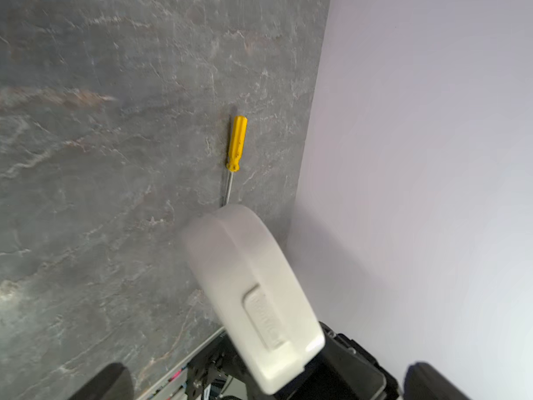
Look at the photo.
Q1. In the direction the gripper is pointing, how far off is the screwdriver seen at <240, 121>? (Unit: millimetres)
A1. About 325 mm, forward only.

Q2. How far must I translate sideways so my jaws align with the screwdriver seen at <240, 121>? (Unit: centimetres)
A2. 2.9 cm to the left.

